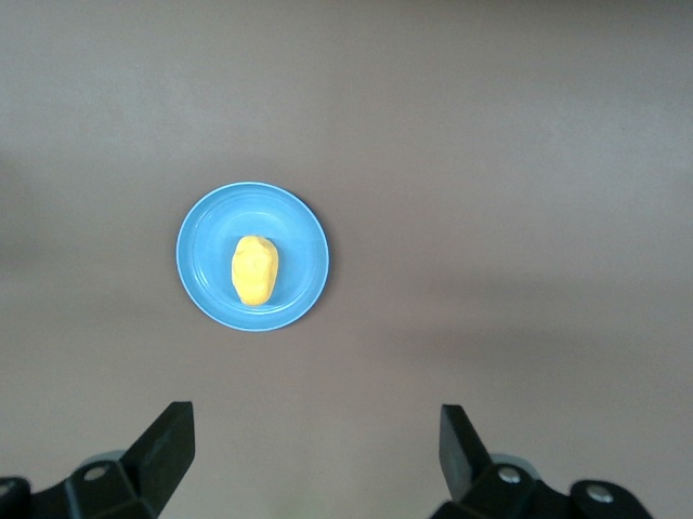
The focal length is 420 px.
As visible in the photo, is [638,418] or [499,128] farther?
[638,418]

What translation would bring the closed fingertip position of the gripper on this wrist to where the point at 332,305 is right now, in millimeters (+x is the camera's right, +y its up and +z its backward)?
(-12, -1, -414)

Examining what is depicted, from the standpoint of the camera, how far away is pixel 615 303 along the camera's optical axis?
57.0 cm

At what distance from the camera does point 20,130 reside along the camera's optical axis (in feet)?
1.76

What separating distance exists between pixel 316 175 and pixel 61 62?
0.35 metres

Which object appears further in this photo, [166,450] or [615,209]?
[615,209]

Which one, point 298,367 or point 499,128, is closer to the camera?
point 499,128

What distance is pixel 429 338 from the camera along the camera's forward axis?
0.58 metres

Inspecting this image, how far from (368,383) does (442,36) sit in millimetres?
468

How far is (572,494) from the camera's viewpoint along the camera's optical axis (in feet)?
0.32

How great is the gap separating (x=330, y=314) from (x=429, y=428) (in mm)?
225

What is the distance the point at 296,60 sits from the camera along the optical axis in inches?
20.42

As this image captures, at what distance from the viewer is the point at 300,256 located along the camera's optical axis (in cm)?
55.9

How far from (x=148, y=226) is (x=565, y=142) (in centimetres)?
55.8

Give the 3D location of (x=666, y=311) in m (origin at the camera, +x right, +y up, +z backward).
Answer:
(0.435, -0.070, -0.570)

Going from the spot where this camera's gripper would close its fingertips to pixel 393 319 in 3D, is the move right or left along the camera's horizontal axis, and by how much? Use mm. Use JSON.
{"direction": "right", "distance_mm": 72}

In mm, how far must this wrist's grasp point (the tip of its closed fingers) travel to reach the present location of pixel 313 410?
472

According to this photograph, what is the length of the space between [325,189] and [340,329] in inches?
7.57

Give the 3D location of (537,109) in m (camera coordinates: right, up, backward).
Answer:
(0.239, 0.192, -0.527)

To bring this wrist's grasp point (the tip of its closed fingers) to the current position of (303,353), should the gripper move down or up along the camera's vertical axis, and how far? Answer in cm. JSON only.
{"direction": "down", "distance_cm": 7.0}

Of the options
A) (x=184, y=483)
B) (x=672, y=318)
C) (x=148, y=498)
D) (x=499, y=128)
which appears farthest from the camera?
(x=184, y=483)

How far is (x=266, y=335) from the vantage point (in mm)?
587

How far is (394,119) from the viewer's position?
531 mm

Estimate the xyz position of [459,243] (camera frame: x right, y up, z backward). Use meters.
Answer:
(0.147, 0.023, -0.560)

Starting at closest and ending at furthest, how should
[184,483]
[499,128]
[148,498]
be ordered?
1. [148,498]
2. [499,128]
3. [184,483]

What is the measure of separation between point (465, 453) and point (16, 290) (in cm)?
67.4

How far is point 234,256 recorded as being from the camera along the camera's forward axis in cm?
52.2
